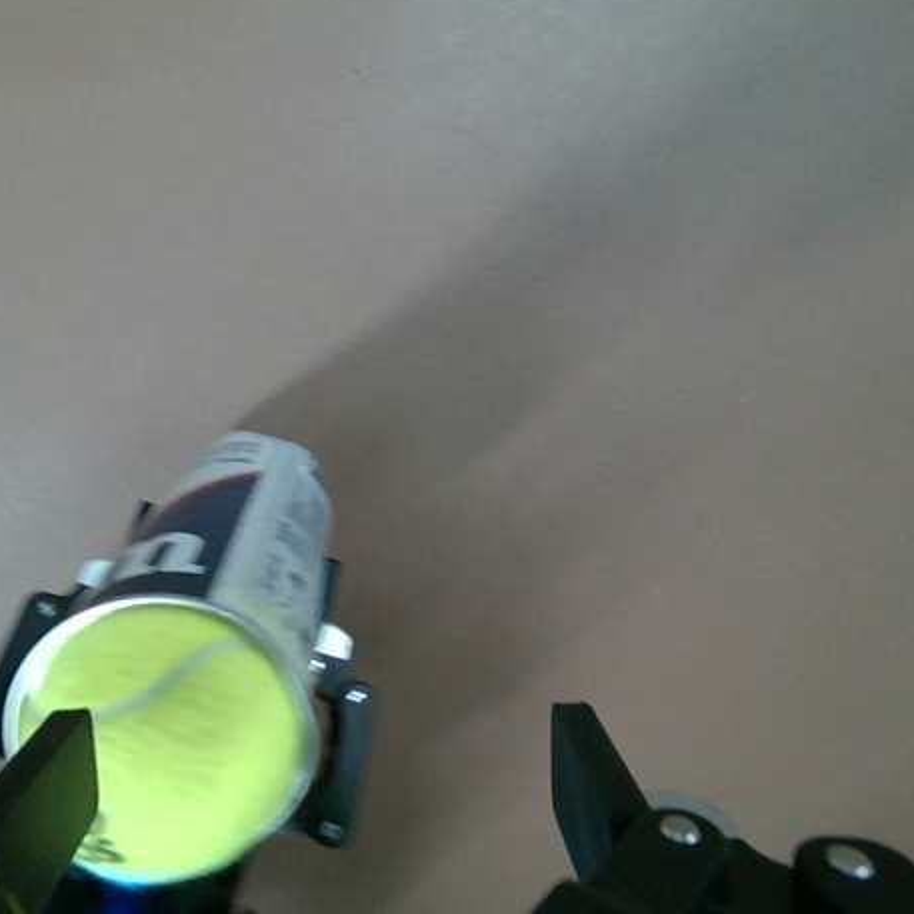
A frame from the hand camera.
To set a cup down right next to the fuzzy yellow-green tennis ball, which side of the image should it go on, right or left?
left
Starting from the centre of the picture, which direction leads toward the fuzzy yellow-green tennis ball, left or right?
left
